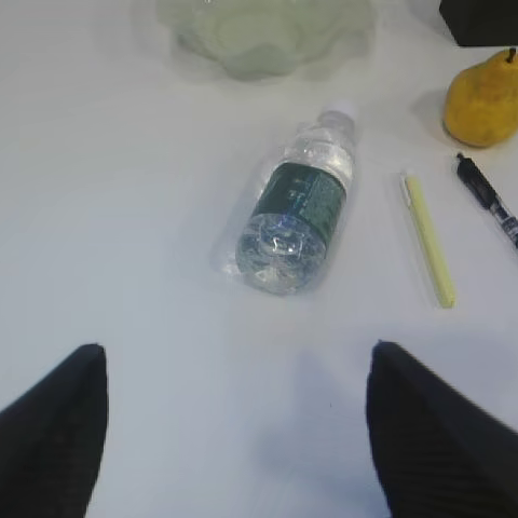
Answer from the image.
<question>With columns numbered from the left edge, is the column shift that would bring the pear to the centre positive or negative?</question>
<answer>Negative</answer>
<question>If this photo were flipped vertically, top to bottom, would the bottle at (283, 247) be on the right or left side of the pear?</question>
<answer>Left</answer>
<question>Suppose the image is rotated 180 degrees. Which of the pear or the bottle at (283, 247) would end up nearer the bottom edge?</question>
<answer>The pear</answer>
